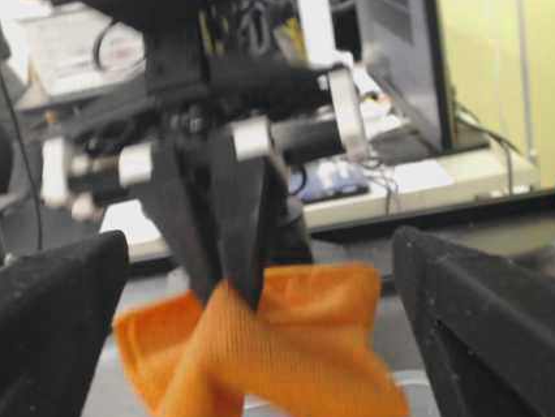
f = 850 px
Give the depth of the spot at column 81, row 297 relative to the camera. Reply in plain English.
The estimated depth of the spot at column 81, row 297 from the camera is 12.8cm.
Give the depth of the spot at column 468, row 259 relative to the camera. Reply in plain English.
The estimated depth of the spot at column 468, row 259 from the camera is 12.9cm.
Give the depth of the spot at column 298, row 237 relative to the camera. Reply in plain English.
The estimated depth of the spot at column 298, row 237 from the camera is 73.6cm.
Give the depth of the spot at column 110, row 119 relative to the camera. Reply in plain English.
The estimated depth of the spot at column 110, row 119 from the camera is 35.6cm.
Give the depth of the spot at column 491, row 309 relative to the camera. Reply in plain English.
The estimated depth of the spot at column 491, row 309 from the camera is 10.9cm.
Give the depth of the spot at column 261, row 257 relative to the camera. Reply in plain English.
The estimated depth of the spot at column 261, row 257 from the camera is 28.8cm.
